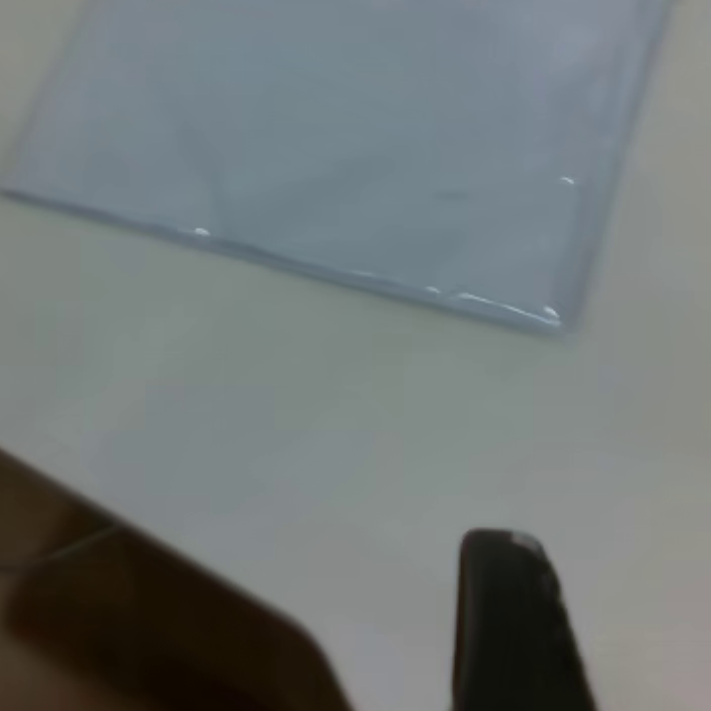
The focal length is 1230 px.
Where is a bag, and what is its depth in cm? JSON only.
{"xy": [356, 87], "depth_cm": 65.2}
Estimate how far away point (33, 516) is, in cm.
147.0
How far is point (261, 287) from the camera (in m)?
0.607
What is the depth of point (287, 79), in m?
0.661
